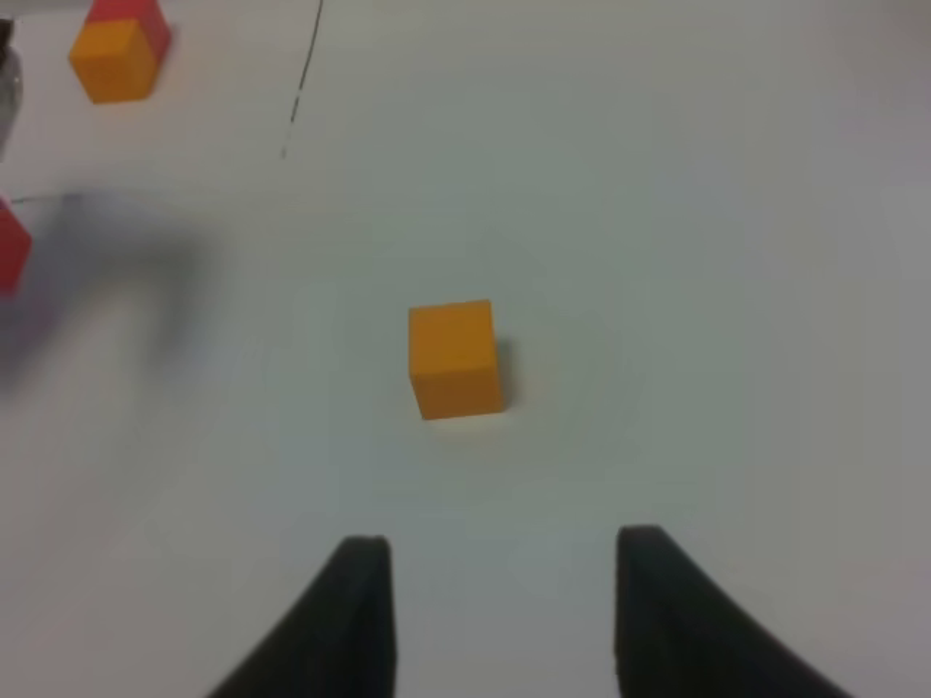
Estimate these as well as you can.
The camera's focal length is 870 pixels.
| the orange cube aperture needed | 4 centimetres |
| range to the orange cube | 39 centimetres |
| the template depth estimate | 59 centimetres |
